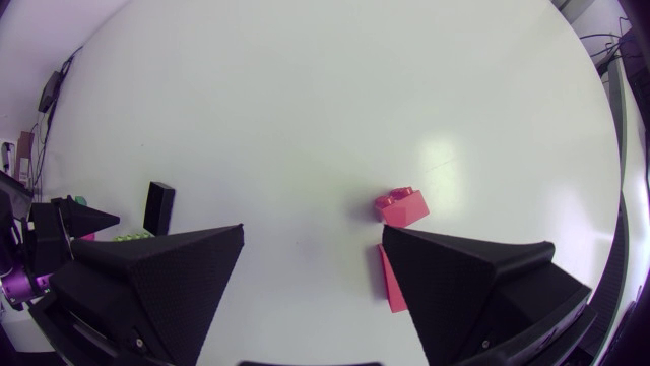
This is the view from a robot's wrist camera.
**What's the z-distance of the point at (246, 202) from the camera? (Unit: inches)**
9.2 inches

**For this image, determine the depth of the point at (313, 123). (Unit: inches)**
9.1 inches

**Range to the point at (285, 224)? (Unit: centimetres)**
22.6 centimetres

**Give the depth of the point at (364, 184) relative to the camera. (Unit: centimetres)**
21.8 centimetres

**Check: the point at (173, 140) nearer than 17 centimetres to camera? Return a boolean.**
false

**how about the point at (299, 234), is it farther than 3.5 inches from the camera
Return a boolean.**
true

